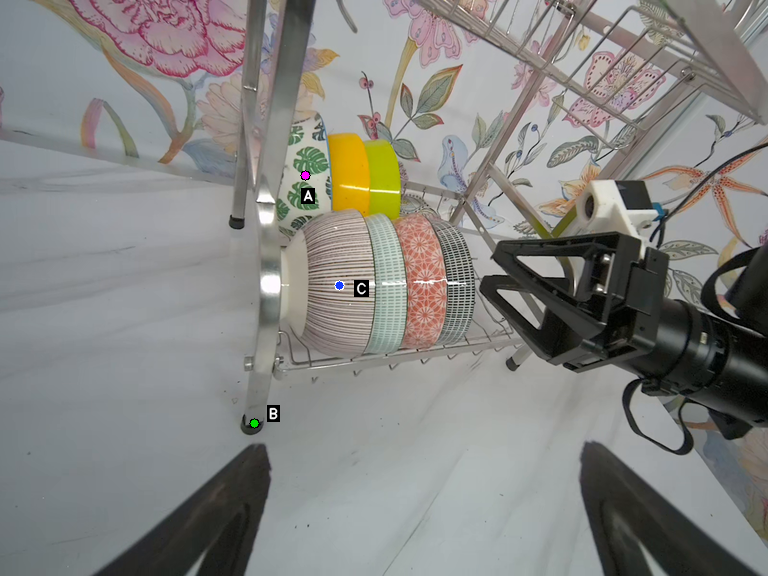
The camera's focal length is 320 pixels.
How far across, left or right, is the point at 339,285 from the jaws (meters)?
Left 0.054m.
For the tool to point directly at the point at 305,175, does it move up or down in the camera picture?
Up.
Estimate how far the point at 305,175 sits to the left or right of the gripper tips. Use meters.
Left 0.097m.
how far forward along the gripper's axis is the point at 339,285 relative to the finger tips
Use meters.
0.128m.
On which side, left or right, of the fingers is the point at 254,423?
Left.
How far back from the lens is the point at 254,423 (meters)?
0.245m.
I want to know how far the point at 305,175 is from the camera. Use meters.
0.272m.
